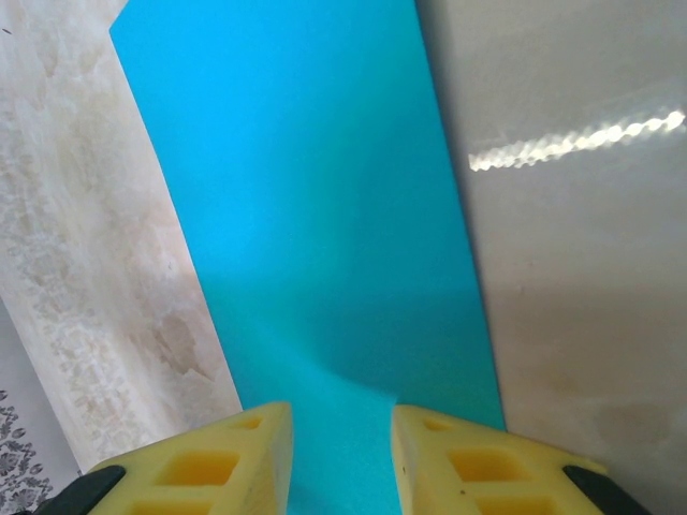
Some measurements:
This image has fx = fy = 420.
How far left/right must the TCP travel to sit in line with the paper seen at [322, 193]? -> Left: 0.005 metres
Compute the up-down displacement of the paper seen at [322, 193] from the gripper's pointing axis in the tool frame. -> Up: 0.048 metres
